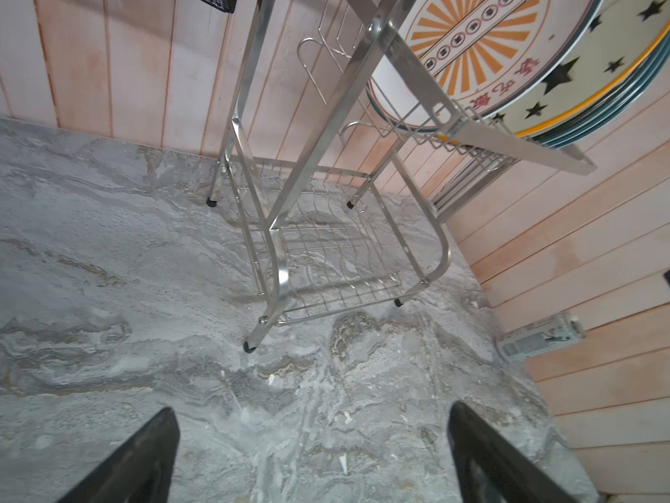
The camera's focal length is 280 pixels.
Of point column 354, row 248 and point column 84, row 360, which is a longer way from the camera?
Point column 354, row 248
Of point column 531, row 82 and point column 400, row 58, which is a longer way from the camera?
Point column 531, row 82
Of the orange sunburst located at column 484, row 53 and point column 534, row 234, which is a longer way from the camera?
Point column 534, row 234
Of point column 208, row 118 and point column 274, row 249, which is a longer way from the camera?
Point column 208, row 118
